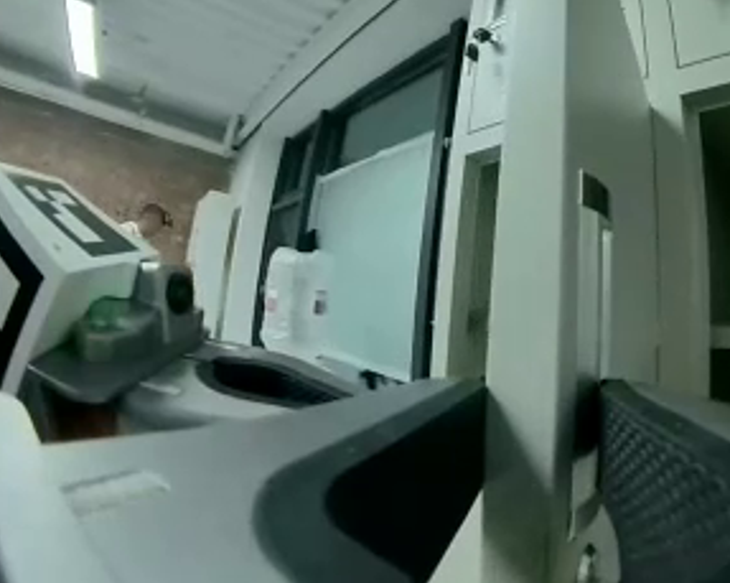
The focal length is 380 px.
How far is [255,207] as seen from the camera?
3890 mm

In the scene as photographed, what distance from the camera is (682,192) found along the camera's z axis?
225mm

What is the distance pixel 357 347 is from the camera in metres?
2.348

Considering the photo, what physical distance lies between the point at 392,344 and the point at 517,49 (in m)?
1.955

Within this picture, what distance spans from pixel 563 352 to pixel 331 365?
258.8 centimetres

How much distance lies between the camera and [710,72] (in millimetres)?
193

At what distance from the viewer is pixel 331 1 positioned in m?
2.144

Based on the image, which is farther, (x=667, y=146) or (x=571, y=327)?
(x=667, y=146)

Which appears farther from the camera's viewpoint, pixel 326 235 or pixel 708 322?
pixel 326 235

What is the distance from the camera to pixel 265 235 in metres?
3.921

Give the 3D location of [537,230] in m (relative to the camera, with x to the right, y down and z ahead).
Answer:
(0.044, -0.015, 0.094)

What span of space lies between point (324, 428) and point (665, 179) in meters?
0.313

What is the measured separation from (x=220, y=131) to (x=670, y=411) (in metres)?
5.163

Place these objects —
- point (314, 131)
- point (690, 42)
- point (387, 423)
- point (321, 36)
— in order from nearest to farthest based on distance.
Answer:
point (387, 423) → point (690, 42) → point (321, 36) → point (314, 131)

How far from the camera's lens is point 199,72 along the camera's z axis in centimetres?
342.5

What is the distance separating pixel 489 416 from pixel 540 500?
0.087 ft

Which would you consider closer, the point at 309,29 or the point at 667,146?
the point at 667,146

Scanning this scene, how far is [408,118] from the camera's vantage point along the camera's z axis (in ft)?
7.235

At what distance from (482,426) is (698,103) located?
0.330 meters

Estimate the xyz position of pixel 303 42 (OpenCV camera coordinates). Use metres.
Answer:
(-0.589, -1.784, 2.675)

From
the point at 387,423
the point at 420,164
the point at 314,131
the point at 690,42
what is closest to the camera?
the point at 387,423

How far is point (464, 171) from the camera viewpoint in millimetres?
473

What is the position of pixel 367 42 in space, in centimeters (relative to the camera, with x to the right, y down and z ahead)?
(-9.1, -147.3, 212.4)
